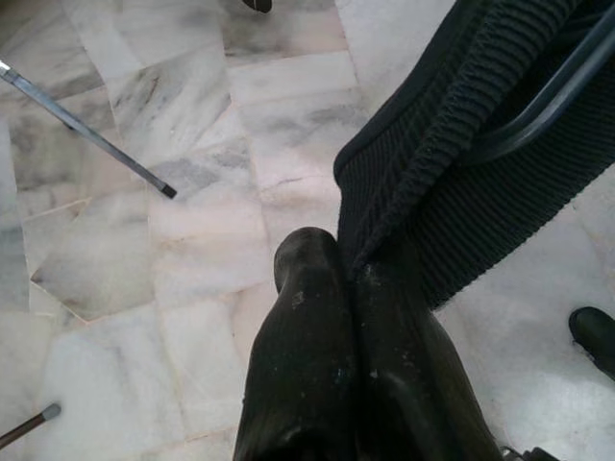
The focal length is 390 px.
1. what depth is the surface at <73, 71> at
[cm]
103.4 cm from the camera.
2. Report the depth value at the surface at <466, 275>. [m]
It's roughly 0.090 m from the lens.
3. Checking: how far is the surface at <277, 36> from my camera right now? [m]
That's 0.941 m.
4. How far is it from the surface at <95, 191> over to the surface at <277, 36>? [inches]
Somewhere around 22.5 in.
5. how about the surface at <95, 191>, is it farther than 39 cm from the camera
Yes
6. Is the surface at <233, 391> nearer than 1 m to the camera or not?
Yes
